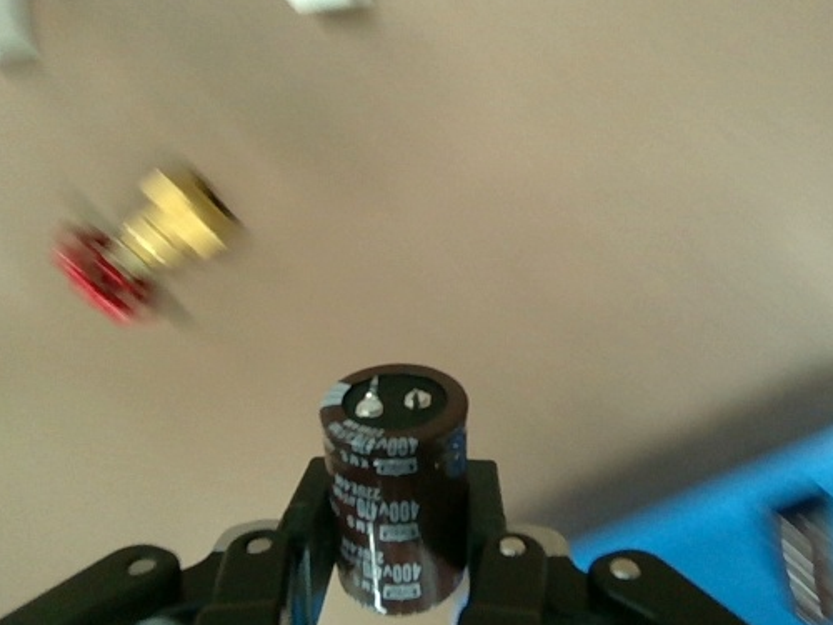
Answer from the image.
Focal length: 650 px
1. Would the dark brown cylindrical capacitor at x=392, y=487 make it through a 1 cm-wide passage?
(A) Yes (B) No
B
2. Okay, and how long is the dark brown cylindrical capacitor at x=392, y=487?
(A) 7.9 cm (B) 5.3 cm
B
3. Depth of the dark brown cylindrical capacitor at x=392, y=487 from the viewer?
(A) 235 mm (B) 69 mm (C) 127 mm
C
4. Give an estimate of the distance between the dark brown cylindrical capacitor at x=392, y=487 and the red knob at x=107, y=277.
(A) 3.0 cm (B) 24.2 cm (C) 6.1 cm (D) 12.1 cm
B
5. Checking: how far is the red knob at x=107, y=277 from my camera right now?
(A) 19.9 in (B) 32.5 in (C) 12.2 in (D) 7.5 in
C
